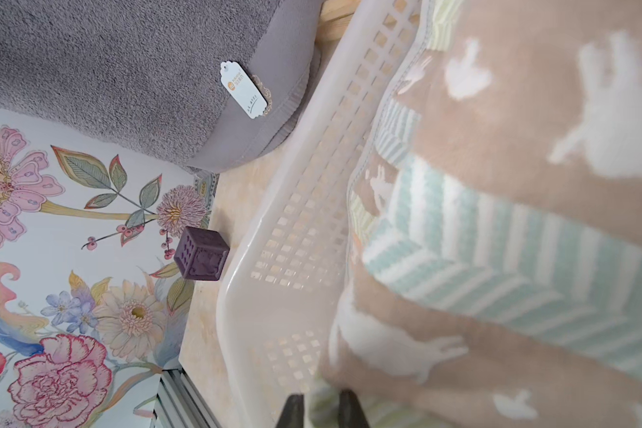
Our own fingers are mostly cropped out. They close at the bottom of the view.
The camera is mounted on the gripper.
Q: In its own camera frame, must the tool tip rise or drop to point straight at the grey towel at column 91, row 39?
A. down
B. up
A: B
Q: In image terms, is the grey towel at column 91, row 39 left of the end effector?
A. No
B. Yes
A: B
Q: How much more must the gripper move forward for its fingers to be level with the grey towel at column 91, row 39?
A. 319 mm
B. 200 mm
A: A
